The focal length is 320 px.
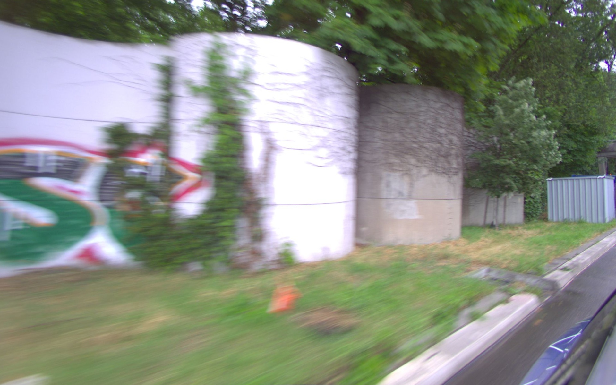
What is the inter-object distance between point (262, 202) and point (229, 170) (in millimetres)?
859

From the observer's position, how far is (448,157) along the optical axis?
9.03m

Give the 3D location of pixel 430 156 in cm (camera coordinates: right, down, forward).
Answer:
(348, -85, 875)

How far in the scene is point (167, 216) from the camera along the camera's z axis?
5822 millimetres

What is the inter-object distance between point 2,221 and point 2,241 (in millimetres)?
347

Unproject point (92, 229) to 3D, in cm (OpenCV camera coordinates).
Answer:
(-416, 77, 626)

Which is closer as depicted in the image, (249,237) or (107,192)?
(249,237)

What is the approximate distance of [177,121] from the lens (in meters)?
6.08

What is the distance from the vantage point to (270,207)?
6.04 m

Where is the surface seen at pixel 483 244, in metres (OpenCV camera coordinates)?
(4.92, 1.47, 8.74)

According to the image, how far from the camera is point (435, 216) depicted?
888 cm

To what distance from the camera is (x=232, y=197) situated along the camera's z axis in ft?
17.9

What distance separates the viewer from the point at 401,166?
8.65 metres

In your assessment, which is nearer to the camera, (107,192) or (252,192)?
(252,192)

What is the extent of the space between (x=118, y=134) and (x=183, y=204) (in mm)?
1827

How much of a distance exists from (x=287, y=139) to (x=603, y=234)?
11.5m

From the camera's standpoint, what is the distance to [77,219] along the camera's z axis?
244 inches

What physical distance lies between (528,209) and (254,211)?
1380 centimetres

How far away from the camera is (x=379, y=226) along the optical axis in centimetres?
871

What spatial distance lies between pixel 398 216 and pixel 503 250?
8.21ft
